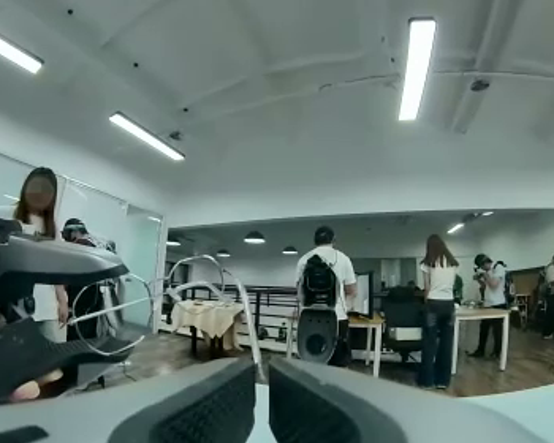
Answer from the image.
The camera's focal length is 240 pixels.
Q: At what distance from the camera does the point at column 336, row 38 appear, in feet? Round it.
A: 8
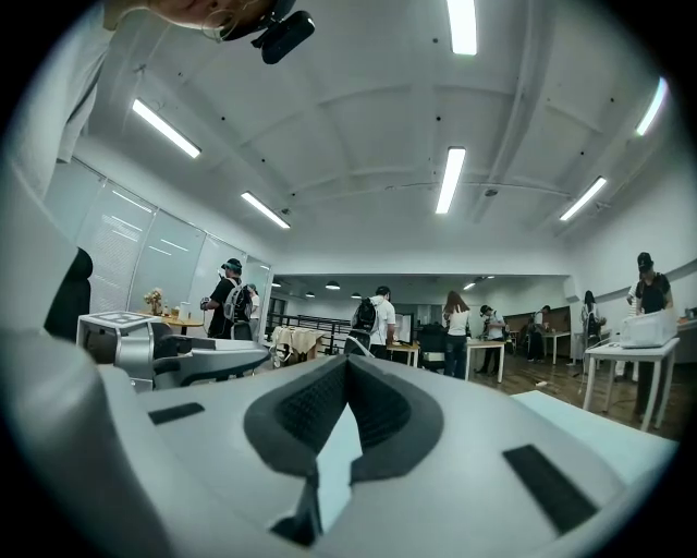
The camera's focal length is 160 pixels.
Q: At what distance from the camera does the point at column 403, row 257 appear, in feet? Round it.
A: 11
